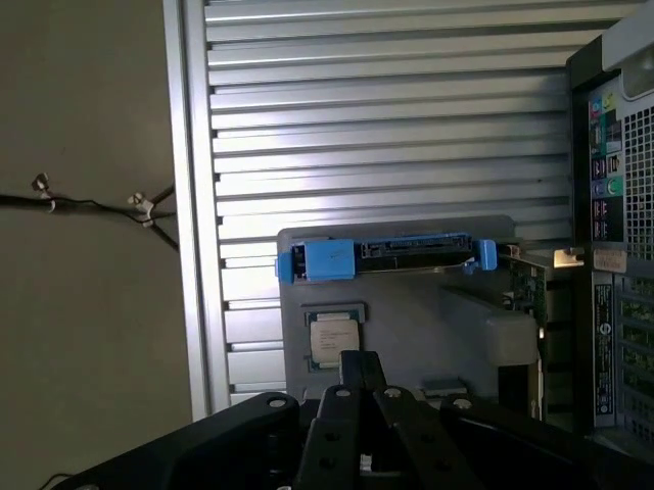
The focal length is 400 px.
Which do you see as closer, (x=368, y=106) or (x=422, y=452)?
(x=422, y=452)

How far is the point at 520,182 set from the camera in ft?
1.212

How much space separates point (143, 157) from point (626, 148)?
45.97 inches

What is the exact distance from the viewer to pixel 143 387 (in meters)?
1.198

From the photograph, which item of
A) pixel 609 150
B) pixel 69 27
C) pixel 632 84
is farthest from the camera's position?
pixel 69 27

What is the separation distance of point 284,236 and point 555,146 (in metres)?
0.262

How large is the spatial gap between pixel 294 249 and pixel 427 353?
197 mm

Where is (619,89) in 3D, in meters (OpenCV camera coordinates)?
(0.228, -0.125, 0.309)

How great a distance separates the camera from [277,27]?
36.1 cm

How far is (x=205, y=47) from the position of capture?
1.183ft

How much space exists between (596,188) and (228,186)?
0.322 meters

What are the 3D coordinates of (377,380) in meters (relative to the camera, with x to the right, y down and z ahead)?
(0.016, 0.041, 0.125)

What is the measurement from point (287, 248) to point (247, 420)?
264 mm

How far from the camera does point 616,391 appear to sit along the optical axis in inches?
13.83

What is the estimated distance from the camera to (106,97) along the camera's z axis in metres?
1.167

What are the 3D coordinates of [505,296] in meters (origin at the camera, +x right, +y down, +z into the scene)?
(0.150, 0.039, 0.336)

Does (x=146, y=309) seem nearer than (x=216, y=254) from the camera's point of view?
No

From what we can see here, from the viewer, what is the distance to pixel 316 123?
14.39 inches

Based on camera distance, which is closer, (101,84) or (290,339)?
(290,339)

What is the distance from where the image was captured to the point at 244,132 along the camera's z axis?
0.366 m

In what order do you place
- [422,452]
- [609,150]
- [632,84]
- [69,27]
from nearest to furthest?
[422,452] < [632,84] < [609,150] < [69,27]

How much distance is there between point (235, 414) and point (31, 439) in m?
1.520

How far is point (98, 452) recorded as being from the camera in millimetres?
1209
